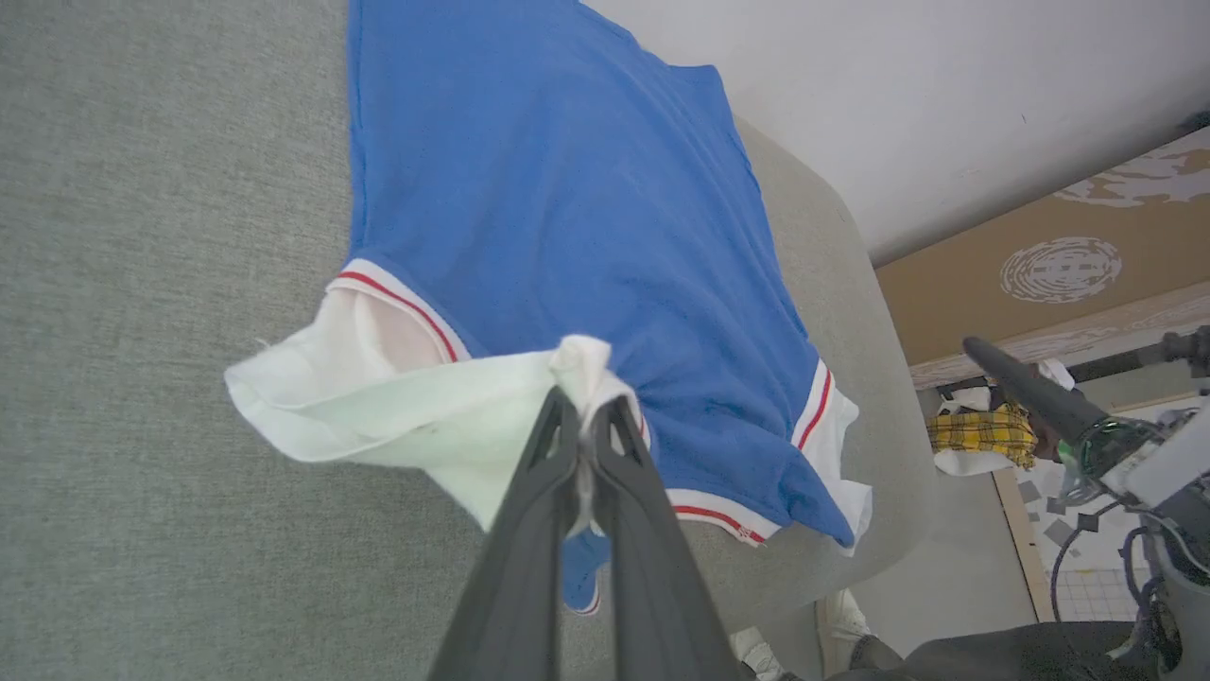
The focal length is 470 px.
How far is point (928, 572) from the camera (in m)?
1.200
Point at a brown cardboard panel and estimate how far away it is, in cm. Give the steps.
Pixel: (1040, 284)
Opposite edges: (1040, 200), (1088, 316)
Span in the image = √((1088 - 1040)² + (316 - 200)²) = 126 px
Physical span ≈ 24.0 cm
Depth = focal length · physical span / span in the image = 470 · 24.0 / 126 = 89.5 cm
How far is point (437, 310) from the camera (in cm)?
17.8
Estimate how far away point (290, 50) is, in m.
0.198
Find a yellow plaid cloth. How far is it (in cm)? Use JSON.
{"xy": [984, 429], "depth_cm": 125.9}
